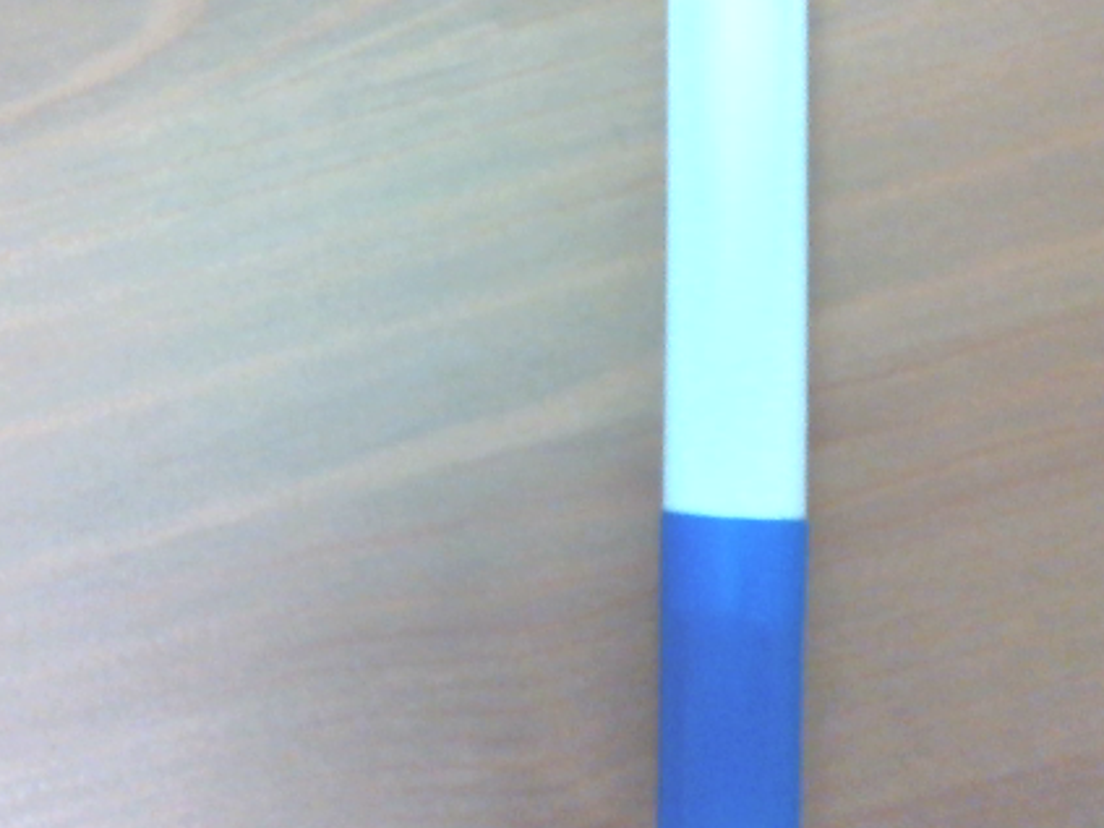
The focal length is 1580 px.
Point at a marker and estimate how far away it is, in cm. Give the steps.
Pixel: (737, 90)
Edges: (667, 229), (808, 230)
Size in pixels = √((808 - 667)² + (230 - 229)²) = 141 px
Actual size ≈ 1.4 cm
Distance = focal length · actual size / size in pixels = 1580 · 1.4 / 141 = 15.7 cm
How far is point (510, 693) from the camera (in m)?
0.16
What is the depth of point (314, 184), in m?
0.17
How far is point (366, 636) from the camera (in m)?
0.17
